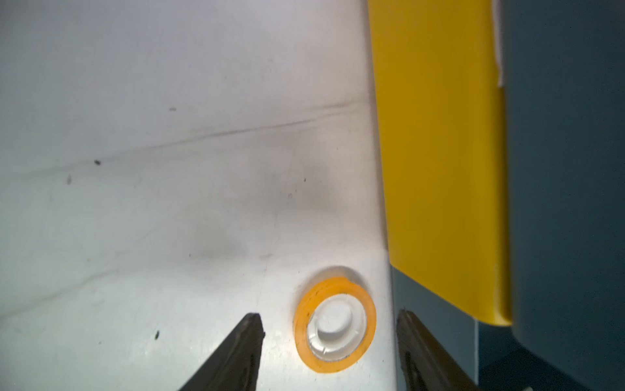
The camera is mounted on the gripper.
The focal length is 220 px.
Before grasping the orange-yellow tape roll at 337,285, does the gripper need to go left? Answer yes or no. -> No.
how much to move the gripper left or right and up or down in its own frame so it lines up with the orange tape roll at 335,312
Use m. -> Right 0.01 meters / down 0.04 meters.
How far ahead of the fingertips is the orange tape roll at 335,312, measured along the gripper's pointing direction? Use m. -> 0.03 meters.
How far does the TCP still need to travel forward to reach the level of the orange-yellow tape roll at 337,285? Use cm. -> 4 centimeters.
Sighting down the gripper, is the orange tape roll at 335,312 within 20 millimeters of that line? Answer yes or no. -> No.
